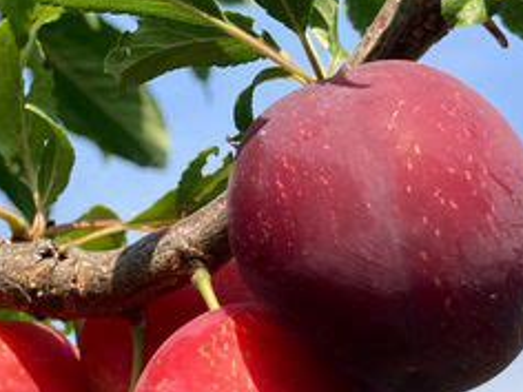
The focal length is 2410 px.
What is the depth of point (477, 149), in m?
0.361
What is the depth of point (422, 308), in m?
0.353
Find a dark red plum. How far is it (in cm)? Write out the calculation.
Location: (397, 227)
Edges: (282, 102), (517, 355)
Size in pixels = sqrt((517 - 282)^2 + (355 - 102)^2) = 345 px
Physical size: about 5.1 cm
Distance from the camera = focal length * physical size / size in pixels = 2410 * 5.1 / 345 = 35.6 cm
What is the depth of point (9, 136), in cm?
44.9
